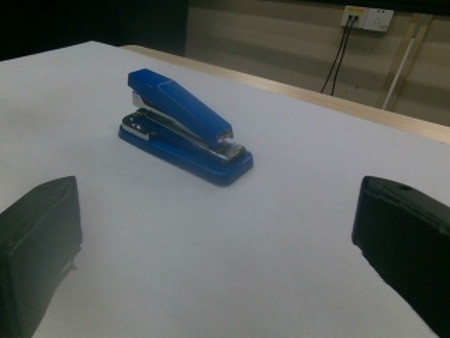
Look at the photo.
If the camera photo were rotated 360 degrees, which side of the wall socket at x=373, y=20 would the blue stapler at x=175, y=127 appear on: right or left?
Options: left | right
left
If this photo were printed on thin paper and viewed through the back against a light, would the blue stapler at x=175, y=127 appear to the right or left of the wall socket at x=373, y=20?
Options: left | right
right
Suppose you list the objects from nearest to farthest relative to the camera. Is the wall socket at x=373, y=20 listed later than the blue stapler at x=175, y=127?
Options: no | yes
yes
